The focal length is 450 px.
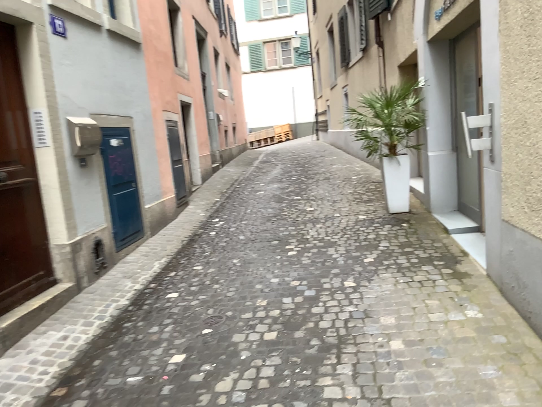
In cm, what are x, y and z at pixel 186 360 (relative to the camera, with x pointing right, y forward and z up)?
(-49, 275, -96)

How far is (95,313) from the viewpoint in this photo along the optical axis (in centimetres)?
351

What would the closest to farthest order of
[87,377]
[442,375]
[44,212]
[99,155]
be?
[442,375]
[87,377]
[44,212]
[99,155]

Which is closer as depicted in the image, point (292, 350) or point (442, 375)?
point (442, 375)

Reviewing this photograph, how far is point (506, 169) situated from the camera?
2.91m

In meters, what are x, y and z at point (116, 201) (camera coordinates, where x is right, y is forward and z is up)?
(-1.52, 4.54, 0.02)

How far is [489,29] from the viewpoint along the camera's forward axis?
2805 millimetres

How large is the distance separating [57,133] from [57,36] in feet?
2.84

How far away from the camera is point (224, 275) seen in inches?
160

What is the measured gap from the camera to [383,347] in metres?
2.62

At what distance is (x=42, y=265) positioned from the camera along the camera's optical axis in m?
3.70

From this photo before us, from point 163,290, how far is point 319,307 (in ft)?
4.70

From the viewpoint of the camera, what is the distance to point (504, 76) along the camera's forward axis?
8.92ft

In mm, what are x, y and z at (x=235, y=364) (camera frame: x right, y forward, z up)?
(-184, 2639, -944)

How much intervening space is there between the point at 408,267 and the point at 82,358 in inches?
100

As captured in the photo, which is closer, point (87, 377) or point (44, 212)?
point (87, 377)

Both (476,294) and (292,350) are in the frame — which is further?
(476,294)

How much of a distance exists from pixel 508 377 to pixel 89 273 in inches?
130

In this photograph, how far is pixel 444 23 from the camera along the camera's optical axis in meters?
4.34

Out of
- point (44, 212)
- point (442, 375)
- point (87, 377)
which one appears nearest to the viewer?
point (442, 375)

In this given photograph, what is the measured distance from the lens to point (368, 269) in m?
3.80

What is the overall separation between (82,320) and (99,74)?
2360 mm

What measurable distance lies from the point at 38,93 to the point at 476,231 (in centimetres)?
408
